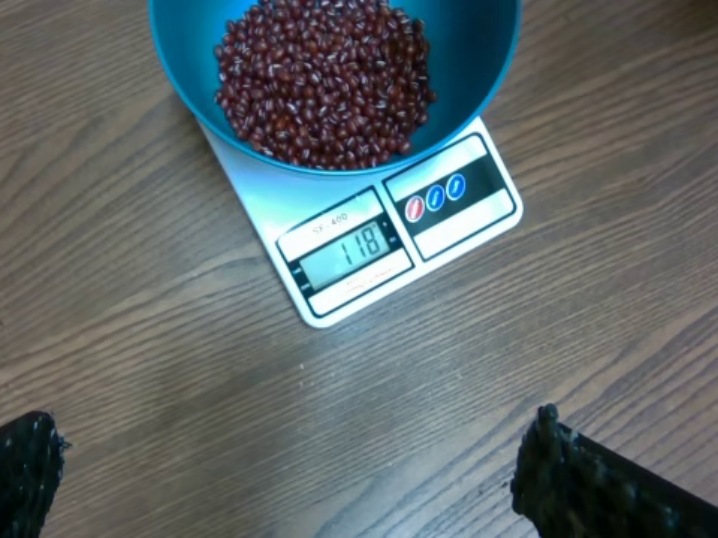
Question: to reach the blue bowl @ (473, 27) do the jaws go right? Yes or no?
Answer: yes

Question: to reach the white scale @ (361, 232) do the jaws go right? Yes or no?
Answer: yes

Question: How far does the hand have to reach forward to get level with the blue bowl? Tell me briefly.
Answer: It's 21.2 centimetres.

Question: Looking down the gripper's axis, how far ahead of the tips is the white scale? Tell me briefly.
Answer: Roughly 20.1 centimetres ahead of the tips.

